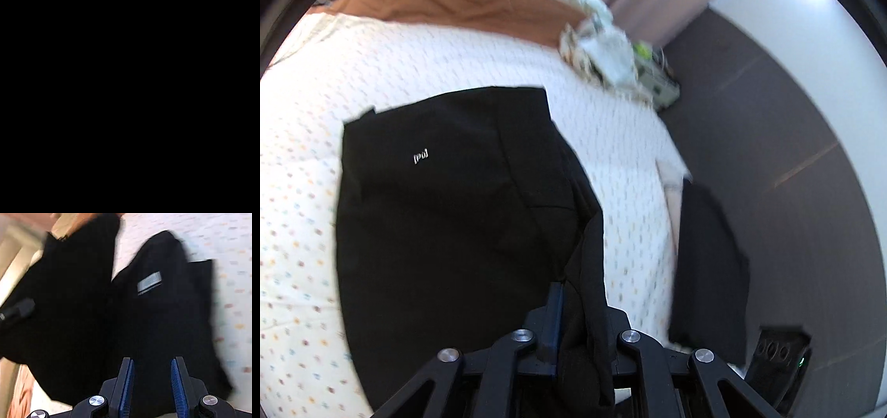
> What's the depth to the grey tag located at column 150, row 282?
32.5 cm
> What is the depth separation between point column 200, row 350 and point column 162, row 253, the farther of the two?
13.4 cm
> Ranking point column 204, row 377 and point column 177, row 307 by distance from the camera, which comes out farther?
point column 177, row 307
> Estimate the distance from the camera to point column 237, row 327.
20.0 cm
> Identify whichever of point column 227, row 349 and point column 251, row 400 lies farther from the camera.
point column 227, row 349
